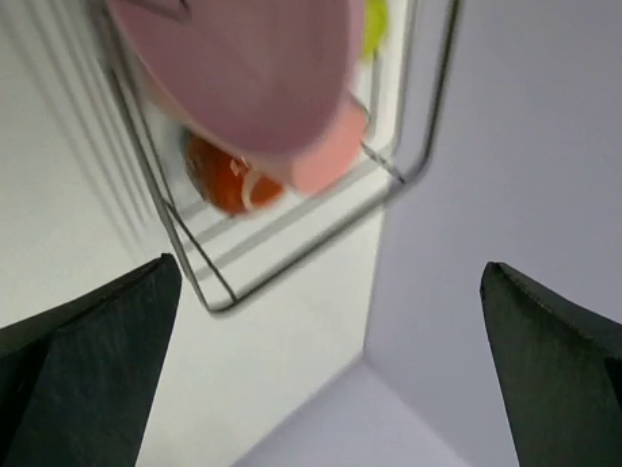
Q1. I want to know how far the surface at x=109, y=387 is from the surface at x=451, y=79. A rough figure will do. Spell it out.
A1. Fifty-one centimetres

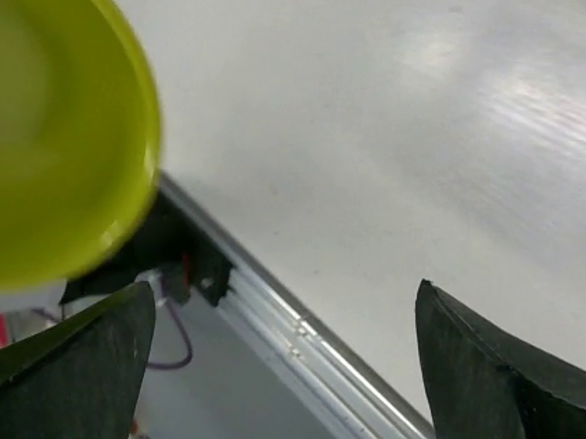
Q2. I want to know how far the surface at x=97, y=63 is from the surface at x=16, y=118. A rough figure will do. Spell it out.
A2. Four centimetres

